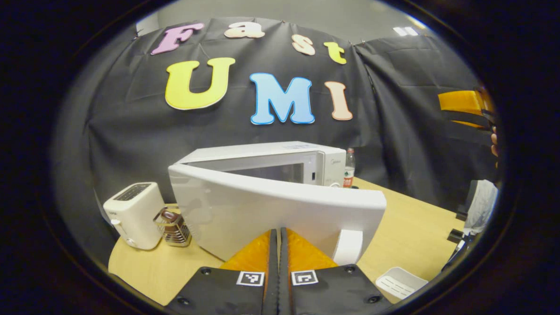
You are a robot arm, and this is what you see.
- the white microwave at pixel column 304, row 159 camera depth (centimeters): 37.0
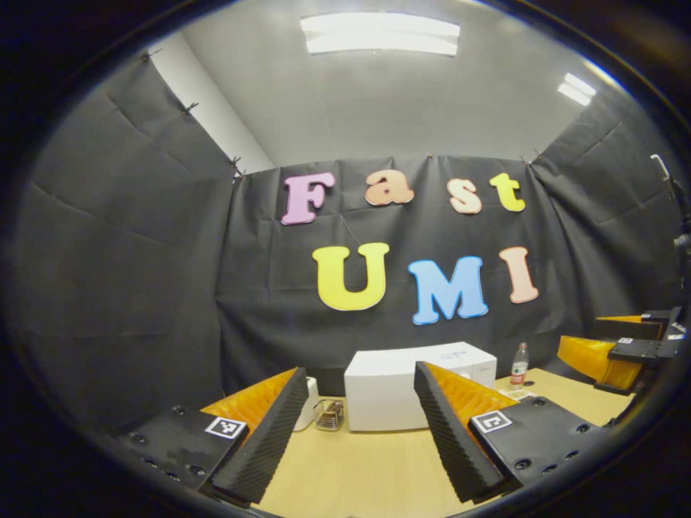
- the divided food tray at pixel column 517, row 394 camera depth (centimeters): 51.7
